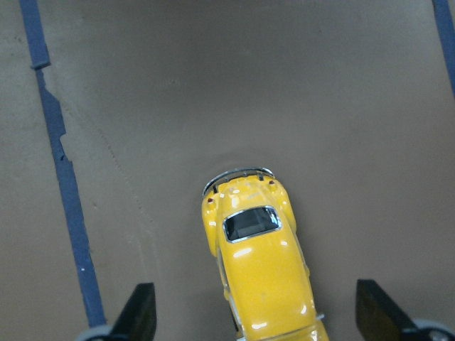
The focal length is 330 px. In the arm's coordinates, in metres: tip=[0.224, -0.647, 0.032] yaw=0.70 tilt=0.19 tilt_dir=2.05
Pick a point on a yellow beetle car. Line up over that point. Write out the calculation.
Yellow beetle car: pixel (259, 263)
Spot straight below the gripper: (253, 289)
Offset right in the image ≈ 0.002 m
Offset up in the image ≈ 0.014 m
Image right, in the arm's axes = (cos(yaw), sin(yaw)) = (cos(0.70), sin(0.70)) = (0.765, 0.644)
Image up, in the arm's axes = (-sin(yaw), cos(yaw)) = (-0.644, 0.765)
Move = offset right * image right + offset up * image up = 0.002 * (0.765, 0.644) + 0.014 * (-0.644, 0.765) = (-0.007, 0.012) m
Target = tip + move = (0.224, -0.647) + (-0.007, 0.012) = (0.217, -0.635) m
Length of the move = sqrt((-0.007)^2 + 0.012^2) = 0.014 m
Lined up before the move (within 0.02 m)? 0.014 < 0.02, so yes
